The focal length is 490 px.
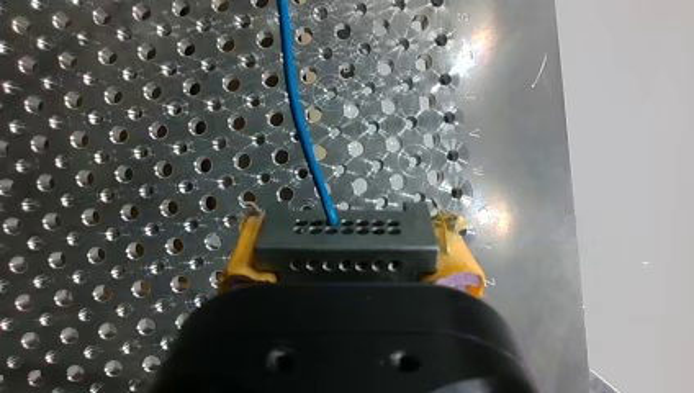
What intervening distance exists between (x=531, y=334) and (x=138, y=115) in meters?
0.238

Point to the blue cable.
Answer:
[301,123]

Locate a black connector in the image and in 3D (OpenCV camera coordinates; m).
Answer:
(339,234), at (-0.001, 0.008, 0.117)

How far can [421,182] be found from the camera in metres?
0.260

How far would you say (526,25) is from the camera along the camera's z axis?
259 mm

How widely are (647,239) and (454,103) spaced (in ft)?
0.436

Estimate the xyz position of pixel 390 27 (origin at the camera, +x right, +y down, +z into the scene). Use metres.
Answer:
(0.023, -0.091, 0.256)

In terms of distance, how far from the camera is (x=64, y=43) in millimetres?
249

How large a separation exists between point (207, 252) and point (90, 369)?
0.282 feet

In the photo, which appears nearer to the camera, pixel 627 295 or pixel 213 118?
pixel 213 118

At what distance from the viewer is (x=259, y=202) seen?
10.11 inches

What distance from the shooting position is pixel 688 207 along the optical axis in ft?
0.895

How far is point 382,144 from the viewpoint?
258 millimetres

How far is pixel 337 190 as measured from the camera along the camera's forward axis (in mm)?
258

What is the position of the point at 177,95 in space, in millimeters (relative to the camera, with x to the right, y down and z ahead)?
(-86, -55, 252)

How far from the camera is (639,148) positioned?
27.0cm

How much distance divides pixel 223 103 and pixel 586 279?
0.218 m
